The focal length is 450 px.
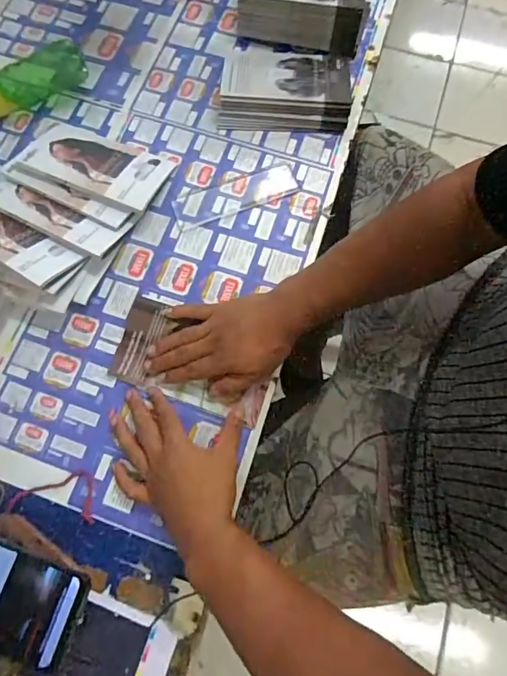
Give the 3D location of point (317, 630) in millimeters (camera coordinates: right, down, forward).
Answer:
(46, 206, 354)

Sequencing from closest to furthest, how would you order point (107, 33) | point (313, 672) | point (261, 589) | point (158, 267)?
point (313, 672)
point (261, 589)
point (158, 267)
point (107, 33)

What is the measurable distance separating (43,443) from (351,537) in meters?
0.34

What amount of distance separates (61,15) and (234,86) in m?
0.32

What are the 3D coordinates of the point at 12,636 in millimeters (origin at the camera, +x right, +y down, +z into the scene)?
(-207, 250, 419)

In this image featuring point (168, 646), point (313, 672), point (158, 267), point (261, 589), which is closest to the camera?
point (313, 672)

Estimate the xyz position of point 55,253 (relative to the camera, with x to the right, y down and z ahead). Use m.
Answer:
(-0.232, -0.103, 0.508)

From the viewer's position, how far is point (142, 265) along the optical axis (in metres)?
0.54

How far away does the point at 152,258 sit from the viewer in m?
0.55

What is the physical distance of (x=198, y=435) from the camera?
50.2 cm

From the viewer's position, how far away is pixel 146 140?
58.3 centimetres

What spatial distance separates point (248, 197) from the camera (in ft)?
1.83

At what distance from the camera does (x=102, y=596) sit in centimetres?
46.9

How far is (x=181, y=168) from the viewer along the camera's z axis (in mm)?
569

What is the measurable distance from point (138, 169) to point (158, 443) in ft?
1.11

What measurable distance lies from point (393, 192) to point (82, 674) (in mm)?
615

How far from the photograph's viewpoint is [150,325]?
1.695 feet

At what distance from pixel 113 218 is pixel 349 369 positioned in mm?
337

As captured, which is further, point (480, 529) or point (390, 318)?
point (390, 318)

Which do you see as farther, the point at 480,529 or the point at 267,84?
the point at 267,84

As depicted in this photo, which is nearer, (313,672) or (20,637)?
(313,672)

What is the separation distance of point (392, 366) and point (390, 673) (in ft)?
0.85

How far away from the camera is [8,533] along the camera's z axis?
446mm
